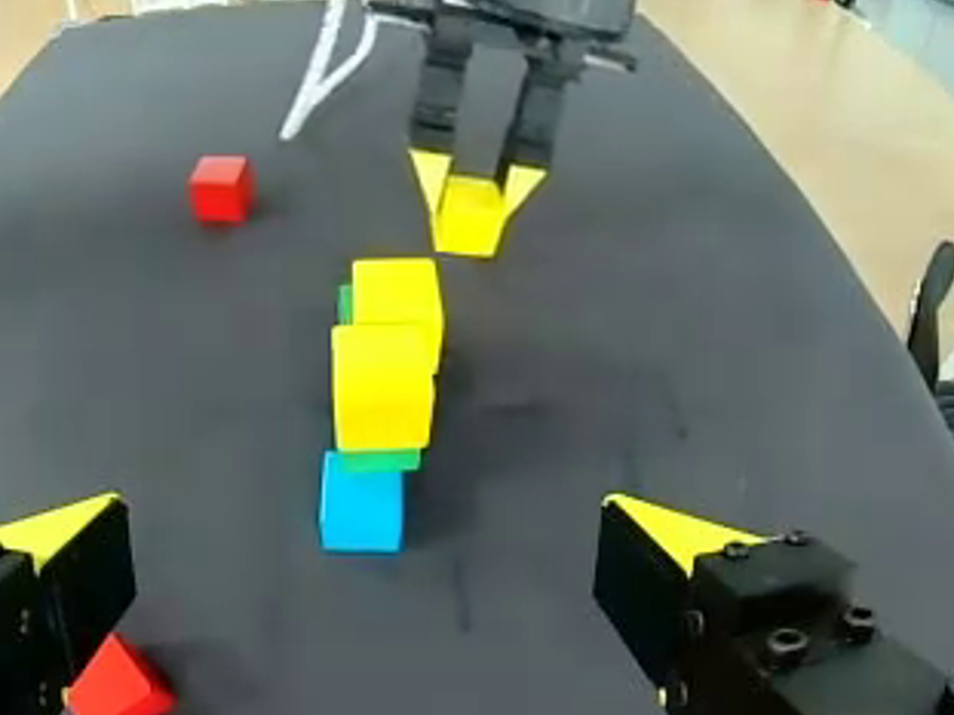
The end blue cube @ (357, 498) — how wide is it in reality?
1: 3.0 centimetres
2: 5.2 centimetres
1
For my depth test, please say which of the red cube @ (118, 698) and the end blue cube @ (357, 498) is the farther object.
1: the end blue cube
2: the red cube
1
